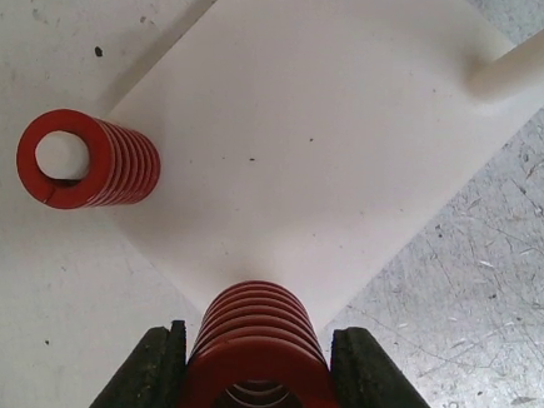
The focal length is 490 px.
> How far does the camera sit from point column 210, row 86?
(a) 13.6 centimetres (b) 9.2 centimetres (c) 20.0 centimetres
(c)
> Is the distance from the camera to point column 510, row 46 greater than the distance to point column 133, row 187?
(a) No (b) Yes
(b)
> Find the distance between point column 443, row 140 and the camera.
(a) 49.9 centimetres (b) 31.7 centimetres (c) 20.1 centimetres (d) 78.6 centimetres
(c)
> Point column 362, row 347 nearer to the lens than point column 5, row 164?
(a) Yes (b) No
(a)
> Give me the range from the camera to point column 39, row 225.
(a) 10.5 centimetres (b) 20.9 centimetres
(b)
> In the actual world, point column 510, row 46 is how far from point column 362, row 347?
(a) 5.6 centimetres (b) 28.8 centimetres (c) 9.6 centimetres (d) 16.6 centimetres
(d)
